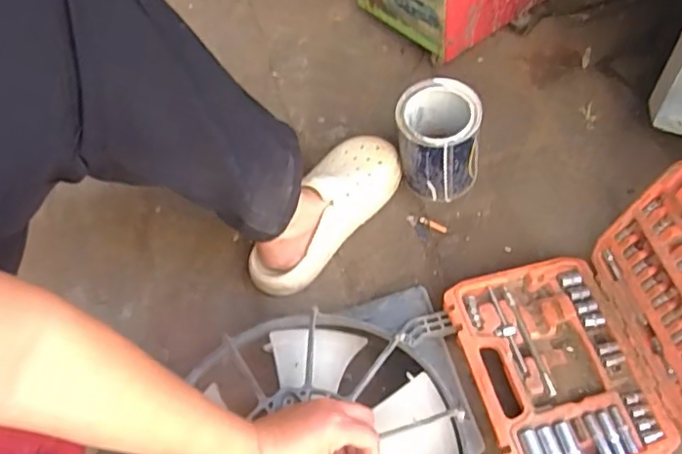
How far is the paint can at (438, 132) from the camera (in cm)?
79.5
